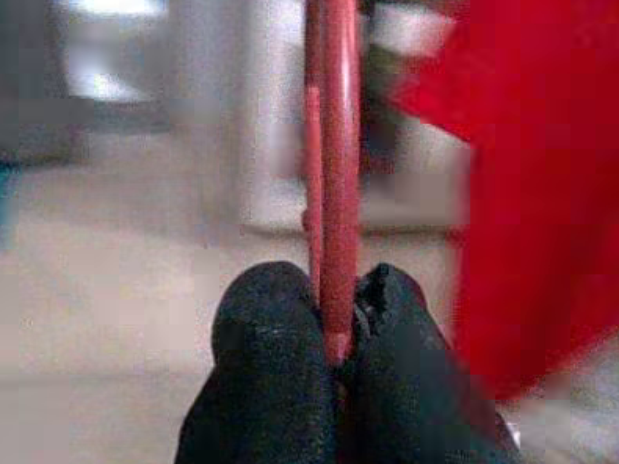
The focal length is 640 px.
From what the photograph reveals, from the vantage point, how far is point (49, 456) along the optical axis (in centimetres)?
83.5

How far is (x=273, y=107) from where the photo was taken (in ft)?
3.288

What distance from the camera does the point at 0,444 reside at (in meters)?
0.838

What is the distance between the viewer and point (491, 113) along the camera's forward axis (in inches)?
24.28

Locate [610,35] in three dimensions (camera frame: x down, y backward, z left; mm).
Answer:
(-162, -540, -248)

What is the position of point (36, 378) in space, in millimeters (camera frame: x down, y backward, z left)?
(217, -912, 403)

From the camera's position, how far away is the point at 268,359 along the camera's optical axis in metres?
0.067

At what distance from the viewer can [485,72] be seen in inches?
23.75

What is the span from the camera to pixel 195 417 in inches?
2.74

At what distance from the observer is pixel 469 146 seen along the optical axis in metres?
0.641

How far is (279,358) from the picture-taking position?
0.068 m
